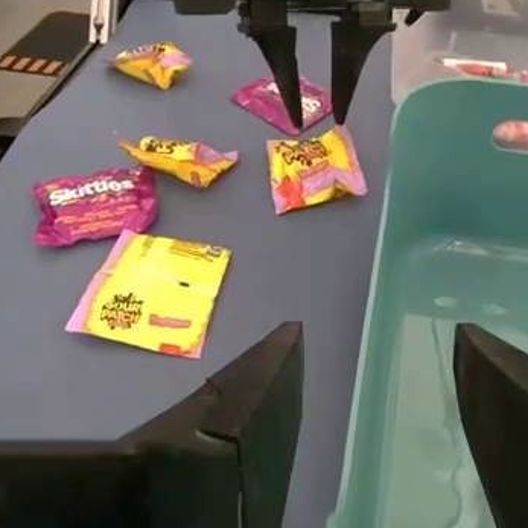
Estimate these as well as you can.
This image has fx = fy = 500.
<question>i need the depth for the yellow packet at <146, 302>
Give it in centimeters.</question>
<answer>30.0</answer>
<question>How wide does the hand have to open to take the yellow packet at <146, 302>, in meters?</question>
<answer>0.078</answer>
